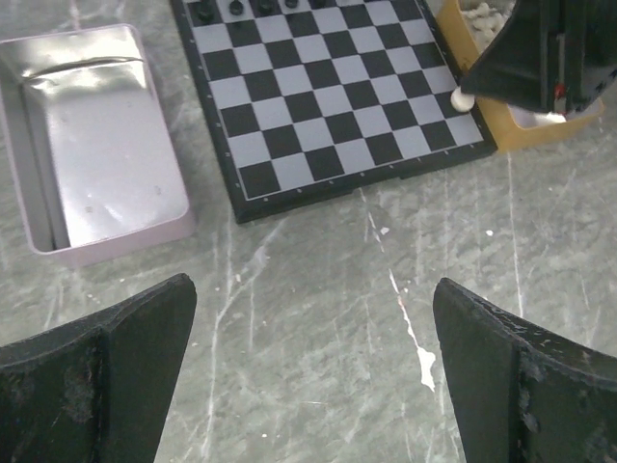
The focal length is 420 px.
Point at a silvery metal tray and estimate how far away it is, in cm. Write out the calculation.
Pixel: (93, 159)
Endpoints: (11, 161), (164, 122)
Span in pixels = √((164 − 11)² + (161 − 122)²) = 158 px
Actual span ≈ 12.8 cm
Distance from the camera = focal length × actual span / span in pixels = 420 × 12.8 / 158 = 34.0 cm
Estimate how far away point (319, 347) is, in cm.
36.2
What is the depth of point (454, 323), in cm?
12.4
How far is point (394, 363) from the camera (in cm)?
37.0
